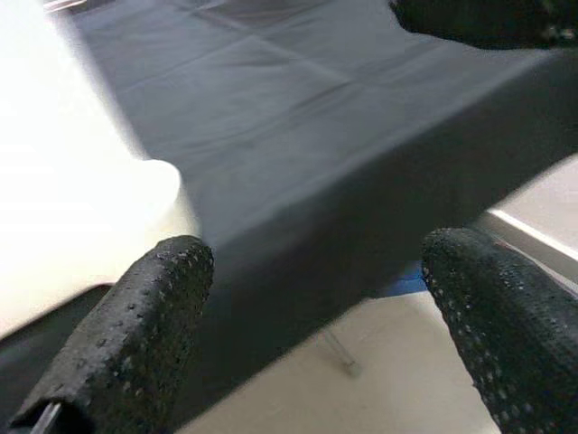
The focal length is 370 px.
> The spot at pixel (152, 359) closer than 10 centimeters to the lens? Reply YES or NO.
YES.
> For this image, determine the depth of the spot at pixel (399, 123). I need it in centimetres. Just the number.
25.0
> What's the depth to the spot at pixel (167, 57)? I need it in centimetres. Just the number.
41.3
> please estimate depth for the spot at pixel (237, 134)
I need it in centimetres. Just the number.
27.3
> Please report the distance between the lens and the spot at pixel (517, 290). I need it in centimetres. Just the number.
6.8
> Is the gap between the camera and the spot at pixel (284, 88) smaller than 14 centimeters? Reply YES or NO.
NO.
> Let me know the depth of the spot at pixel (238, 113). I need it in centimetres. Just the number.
29.4
